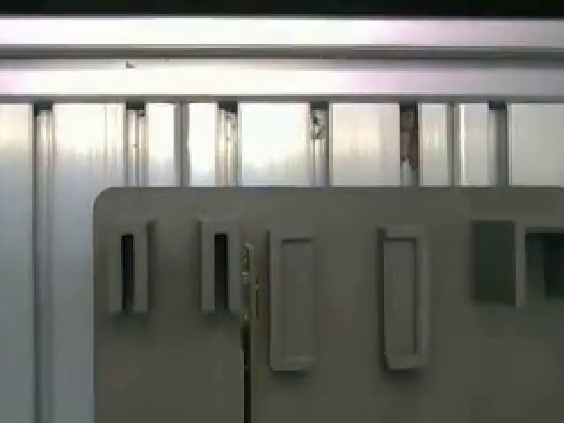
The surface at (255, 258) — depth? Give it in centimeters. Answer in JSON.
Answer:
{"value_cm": 28.9}
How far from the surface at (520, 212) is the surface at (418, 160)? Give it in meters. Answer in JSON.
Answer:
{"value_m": 0.048}
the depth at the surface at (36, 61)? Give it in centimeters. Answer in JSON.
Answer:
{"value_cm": 29.3}
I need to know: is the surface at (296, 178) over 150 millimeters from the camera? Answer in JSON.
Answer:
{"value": true}
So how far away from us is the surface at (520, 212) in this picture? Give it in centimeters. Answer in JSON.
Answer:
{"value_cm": 31.4}
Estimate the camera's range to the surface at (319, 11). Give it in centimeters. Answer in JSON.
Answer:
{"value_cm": 114.0}
